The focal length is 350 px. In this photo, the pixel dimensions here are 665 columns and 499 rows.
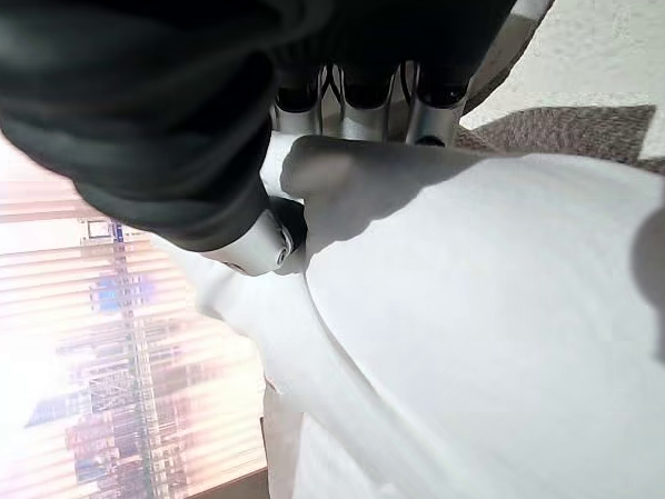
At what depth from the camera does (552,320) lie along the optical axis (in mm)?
83

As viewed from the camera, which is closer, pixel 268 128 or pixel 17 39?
pixel 17 39

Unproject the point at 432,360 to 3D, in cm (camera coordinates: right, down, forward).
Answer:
(2.6, 2.9, 9.1)

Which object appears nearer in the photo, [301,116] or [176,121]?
[176,121]

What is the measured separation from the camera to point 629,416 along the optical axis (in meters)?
0.073

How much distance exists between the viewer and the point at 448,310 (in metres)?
0.090

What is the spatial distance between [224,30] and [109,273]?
41.76 inches

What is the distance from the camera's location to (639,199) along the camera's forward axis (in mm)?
90

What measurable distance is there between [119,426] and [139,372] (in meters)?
0.134

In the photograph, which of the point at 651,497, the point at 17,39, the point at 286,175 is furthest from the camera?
the point at 286,175

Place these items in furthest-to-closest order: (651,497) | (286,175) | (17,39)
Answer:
(286,175)
(651,497)
(17,39)

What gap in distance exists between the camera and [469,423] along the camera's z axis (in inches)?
3.38

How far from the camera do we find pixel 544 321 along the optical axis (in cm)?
8.3

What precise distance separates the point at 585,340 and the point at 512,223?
0.101ft

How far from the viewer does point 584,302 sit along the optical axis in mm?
83

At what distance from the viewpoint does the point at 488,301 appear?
0.088 metres

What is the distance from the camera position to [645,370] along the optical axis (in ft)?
0.244

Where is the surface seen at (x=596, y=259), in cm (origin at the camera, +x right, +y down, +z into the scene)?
(6.1, 0.2, 8.5)

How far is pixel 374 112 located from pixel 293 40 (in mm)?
62

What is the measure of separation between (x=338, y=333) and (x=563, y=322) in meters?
0.054

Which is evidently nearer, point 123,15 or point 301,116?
point 123,15

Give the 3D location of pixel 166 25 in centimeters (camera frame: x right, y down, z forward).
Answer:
(-2.0, -2.7, 4.4)

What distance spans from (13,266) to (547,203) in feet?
3.750
